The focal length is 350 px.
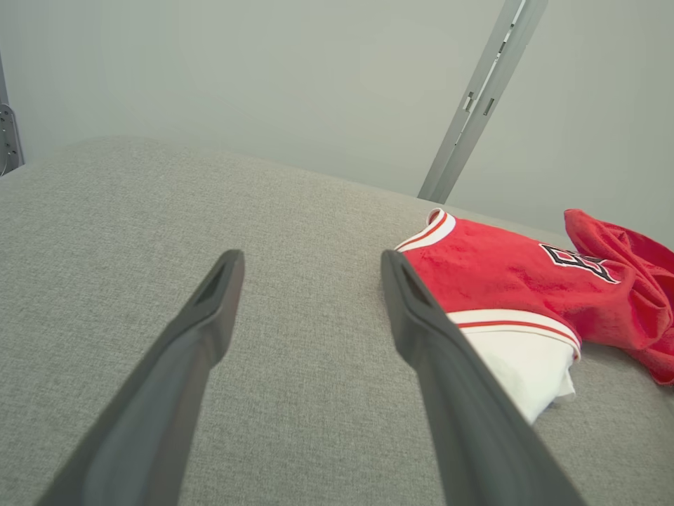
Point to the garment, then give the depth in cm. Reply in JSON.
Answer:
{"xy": [526, 288], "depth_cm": 27.6}

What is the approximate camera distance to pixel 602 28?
0.668 meters

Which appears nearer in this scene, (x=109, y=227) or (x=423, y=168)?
(x=109, y=227)

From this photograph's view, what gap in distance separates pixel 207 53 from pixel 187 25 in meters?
0.058

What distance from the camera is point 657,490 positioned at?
0.771 feet

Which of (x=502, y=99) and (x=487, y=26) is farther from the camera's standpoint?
(x=502, y=99)

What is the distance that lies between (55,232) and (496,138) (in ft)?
2.686

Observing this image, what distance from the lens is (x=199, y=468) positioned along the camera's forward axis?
16.4 centimetres

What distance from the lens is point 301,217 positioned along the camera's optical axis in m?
0.356

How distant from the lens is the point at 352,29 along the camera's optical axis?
2.106 feet

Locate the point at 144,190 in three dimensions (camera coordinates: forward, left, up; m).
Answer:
(0.321, 0.191, 0.062)

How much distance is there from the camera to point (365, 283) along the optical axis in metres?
0.300

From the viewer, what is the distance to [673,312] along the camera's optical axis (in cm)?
32.9

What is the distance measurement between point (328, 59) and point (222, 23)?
0.701 ft

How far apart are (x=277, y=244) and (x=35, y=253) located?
185 millimetres

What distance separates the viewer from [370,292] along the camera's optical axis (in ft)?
0.959

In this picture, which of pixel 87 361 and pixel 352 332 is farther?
pixel 352 332

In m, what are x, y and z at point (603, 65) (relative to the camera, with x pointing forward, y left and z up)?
(0.707, -0.533, 0.375)
